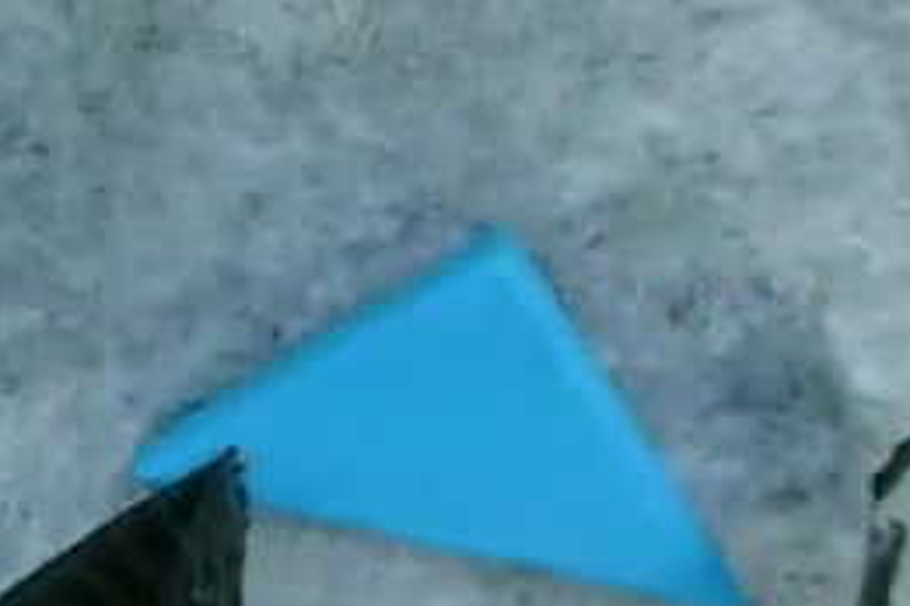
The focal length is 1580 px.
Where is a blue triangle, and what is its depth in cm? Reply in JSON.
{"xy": [418, 429], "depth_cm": 11.7}
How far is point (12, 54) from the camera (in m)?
0.118
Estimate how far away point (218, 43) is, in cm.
11.8
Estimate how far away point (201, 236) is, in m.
0.122
